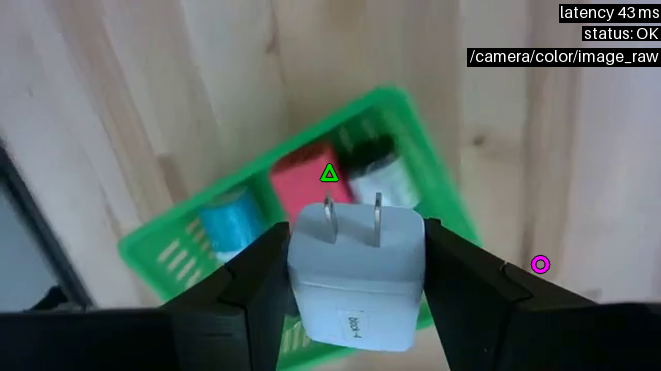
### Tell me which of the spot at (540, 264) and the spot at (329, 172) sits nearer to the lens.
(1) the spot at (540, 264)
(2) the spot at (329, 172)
2

